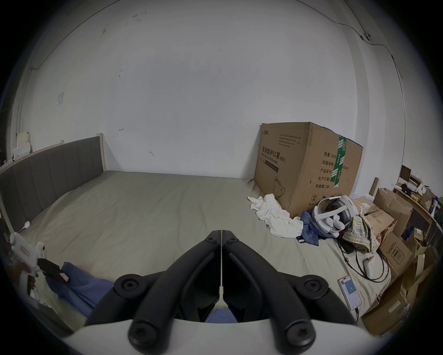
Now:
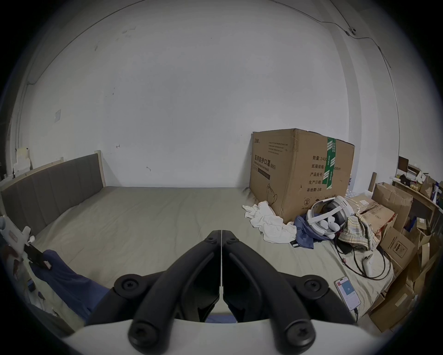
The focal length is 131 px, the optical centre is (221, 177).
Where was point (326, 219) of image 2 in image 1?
[331, 217]
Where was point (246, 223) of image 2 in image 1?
[252, 216]
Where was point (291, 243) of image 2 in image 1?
[297, 239]
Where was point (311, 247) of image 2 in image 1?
[316, 243]
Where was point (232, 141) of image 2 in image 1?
[240, 131]
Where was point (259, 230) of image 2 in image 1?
[265, 223]
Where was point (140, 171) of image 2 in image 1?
[142, 156]
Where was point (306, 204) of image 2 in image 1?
[313, 200]
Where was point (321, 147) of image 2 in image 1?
[333, 144]
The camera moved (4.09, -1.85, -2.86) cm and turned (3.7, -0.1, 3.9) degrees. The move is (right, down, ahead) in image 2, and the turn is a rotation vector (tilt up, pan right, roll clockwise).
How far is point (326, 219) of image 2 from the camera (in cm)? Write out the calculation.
Match in image 1: (331, 217)
Lens distortion: too large to triangulate
Depth ≈ 50.3 cm
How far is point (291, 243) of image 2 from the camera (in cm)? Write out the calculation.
Match in image 1: (297, 239)
Lens distortion: too large to triangulate
Depth ≈ 48.2 cm
